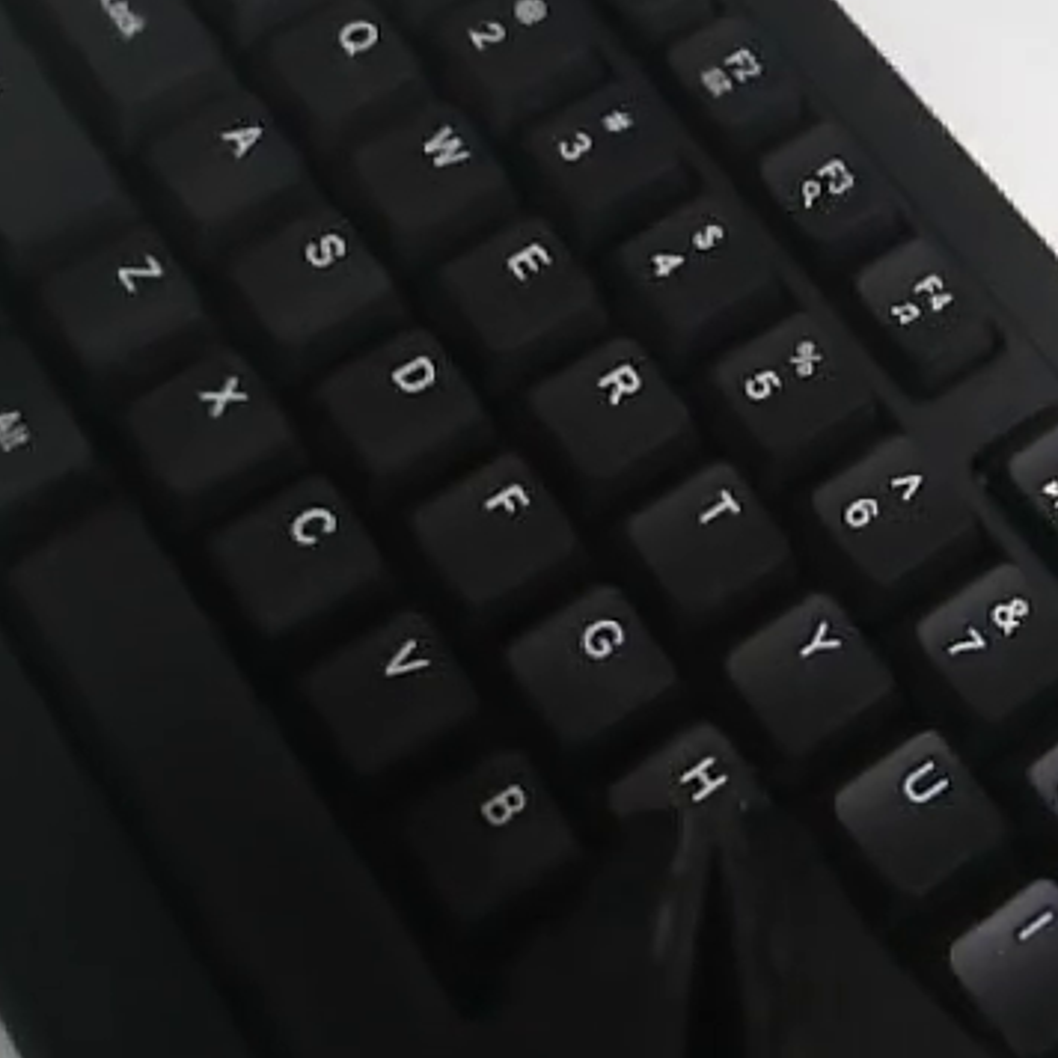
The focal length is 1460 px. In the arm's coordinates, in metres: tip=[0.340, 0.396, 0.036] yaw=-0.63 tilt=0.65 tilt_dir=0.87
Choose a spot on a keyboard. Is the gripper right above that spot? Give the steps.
Keyboard: pixel (390, 411)
Going straight down, the gripper lands at: (684, 999)
Error right in the picture ≈ -0.034 m
Error up in the picture ≈ 0.063 m
Picture right, in the arm's axes = (cos(yaw), sin(yaw)) = (cos(-0.63), sin(-0.63)) = (0.808, -0.589)
Picture up, in the arm's axes = (-sin(yaw), cos(yaw)) = (0.589, 0.808)
Move = error right × picture right + error up × picture up = -0.034 × (0.808, -0.589) + 0.063 × (0.589, 0.808) = (0.010, 0.071) m
Goal = tip + move = (0.340, 0.396) + (0.010, 0.071) = (0.350, 0.467) m
Length of the move = √(0.010² + 0.071²) = 0.072 m
Lined up (within 0.02 m)? 0.072 ≥ 0.02, so no
